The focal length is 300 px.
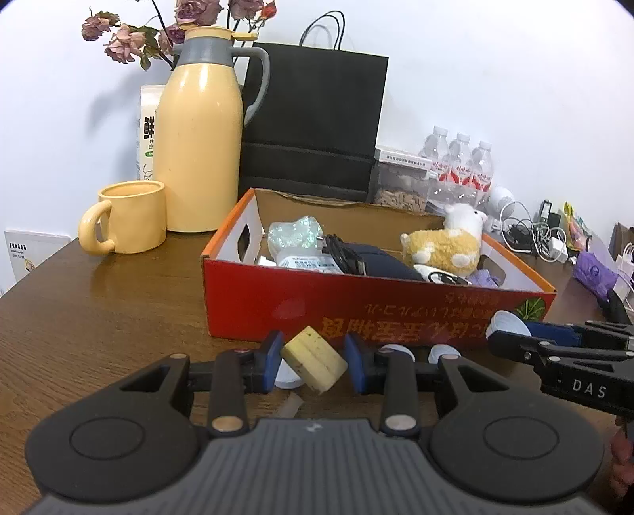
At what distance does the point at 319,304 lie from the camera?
0.684 ft

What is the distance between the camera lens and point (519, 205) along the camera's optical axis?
0.67 metres

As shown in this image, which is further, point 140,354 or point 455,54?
point 455,54

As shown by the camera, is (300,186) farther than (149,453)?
Yes

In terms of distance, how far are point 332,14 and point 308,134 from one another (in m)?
0.31

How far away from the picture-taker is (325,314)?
0.701 feet

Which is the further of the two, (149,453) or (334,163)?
(334,163)

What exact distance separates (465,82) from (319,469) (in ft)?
2.51

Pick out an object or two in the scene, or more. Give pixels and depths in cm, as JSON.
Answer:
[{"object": "red cardboard box", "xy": [317, 305], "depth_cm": 20.9}, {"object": "black paper bag", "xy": [312, 123], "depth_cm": 48.9}, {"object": "wooden table", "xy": [99, 309], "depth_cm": 22.5}, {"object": "yellow thermos", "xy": [197, 143], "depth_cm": 35.7}, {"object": "yellow mug", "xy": [126, 218], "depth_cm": 30.5}, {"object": "pale yellow block", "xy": [312, 358], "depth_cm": 14.0}]

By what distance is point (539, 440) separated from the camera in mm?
42

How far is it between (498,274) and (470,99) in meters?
0.49

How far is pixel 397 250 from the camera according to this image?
1.461 feet

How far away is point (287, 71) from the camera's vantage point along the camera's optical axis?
1.479 feet

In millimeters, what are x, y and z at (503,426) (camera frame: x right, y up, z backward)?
(43, -37, -50)

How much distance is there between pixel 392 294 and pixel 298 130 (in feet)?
1.31

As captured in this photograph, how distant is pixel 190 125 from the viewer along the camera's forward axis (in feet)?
1.12

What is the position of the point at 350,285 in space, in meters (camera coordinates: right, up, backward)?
(0.025, -0.014, -0.202)

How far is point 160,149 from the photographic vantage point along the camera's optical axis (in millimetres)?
355
